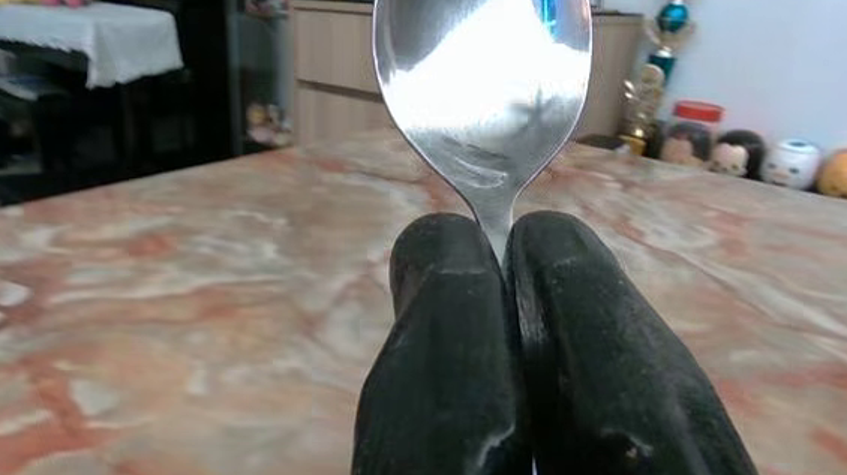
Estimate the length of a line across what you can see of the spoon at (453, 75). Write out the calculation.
Physical size ~ 3.9 cm
Opposite edges: (378, 75), (588, 75)
Size in pixels = 588 - 378 = 210 px
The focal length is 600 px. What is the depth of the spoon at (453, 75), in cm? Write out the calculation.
Depth = focal length * physical size / size in pixels = 600 * 3.9 / 210 = 11.1 cm
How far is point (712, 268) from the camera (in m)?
0.495
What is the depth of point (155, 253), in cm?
45.6
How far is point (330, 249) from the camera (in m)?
0.482
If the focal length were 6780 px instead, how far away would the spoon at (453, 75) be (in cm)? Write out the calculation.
Depth = focal length * physical size / size in pixels = 6780 * 3.9 / 210 = 125.9 cm
